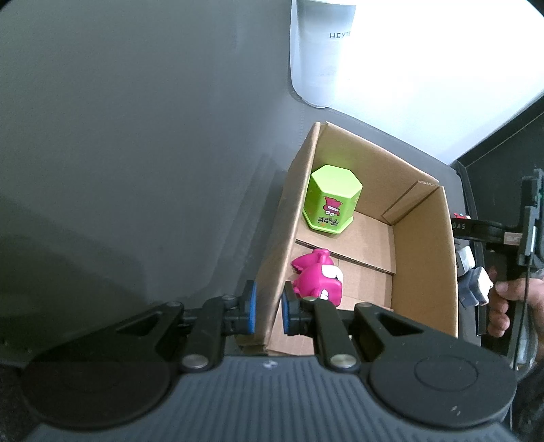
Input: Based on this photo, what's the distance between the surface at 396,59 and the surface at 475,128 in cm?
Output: approx. 20.2 centimeters
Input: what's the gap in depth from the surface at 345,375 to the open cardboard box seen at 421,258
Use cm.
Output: approx. 17.9 centimeters
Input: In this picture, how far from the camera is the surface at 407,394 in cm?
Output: approx. 4.4 centimeters
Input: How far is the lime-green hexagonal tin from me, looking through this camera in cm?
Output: approx. 23.6 centimeters
